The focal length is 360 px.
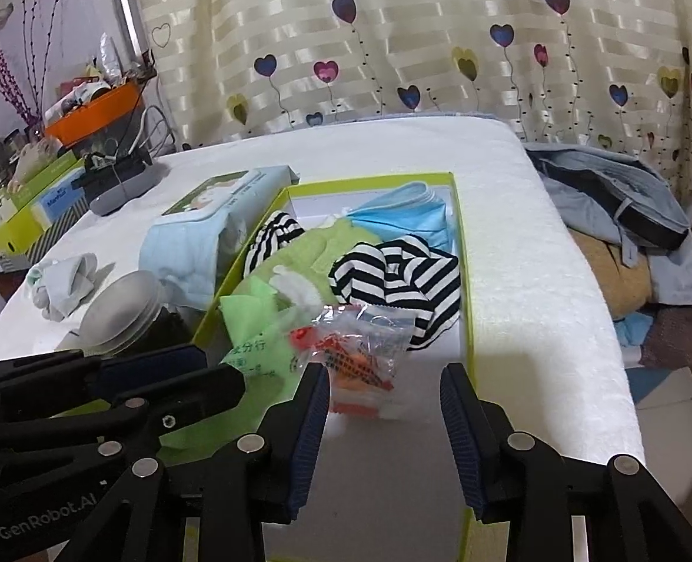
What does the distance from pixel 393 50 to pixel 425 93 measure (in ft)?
0.353

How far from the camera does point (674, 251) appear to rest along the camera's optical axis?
393 millimetres

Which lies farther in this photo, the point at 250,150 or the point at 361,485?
the point at 250,150

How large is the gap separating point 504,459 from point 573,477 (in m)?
0.018

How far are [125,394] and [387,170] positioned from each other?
0.339m

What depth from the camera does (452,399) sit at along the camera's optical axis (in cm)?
10.1

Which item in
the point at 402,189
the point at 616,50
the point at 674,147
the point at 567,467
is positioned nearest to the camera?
the point at 567,467

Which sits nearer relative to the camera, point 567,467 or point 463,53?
point 567,467

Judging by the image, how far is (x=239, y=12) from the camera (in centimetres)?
55.0

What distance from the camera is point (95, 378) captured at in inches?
4.87

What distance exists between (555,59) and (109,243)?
0.857m

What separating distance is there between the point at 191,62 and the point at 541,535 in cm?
81.8

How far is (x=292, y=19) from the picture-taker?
0.576 meters

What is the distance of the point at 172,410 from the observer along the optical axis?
11.0cm

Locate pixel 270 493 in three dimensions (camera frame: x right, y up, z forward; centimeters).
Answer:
(-1.8, -4.6, 6.8)

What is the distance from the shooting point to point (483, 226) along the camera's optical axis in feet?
0.905

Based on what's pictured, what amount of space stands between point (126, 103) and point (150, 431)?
97.2cm

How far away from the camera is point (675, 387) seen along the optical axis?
65.5 cm

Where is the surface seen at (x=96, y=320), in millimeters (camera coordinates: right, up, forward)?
(-168, -25, 201)

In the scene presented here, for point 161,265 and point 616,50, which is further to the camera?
point 616,50

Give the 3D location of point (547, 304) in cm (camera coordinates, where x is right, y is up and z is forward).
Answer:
(12.5, -1.5, 20.1)

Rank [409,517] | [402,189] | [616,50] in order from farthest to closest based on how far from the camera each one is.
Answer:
[616,50]
[402,189]
[409,517]

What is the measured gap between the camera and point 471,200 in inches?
12.08
